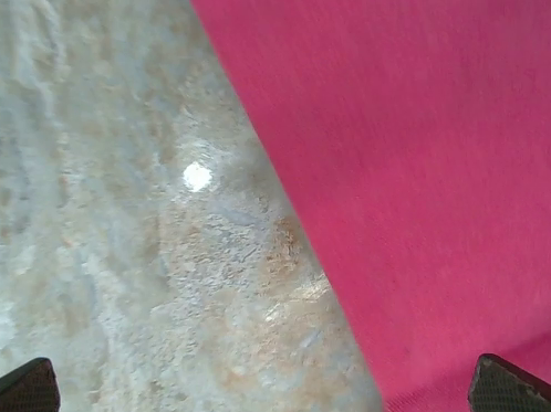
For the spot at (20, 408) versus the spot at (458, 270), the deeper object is the spot at (458, 270).
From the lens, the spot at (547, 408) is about 2.8 inches away.
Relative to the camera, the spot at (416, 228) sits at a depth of 6.7 inches.
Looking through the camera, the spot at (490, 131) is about 6.3 inches away.
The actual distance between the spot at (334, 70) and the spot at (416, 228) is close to 2.6 inches.
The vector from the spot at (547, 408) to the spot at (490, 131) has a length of 4.5 inches.
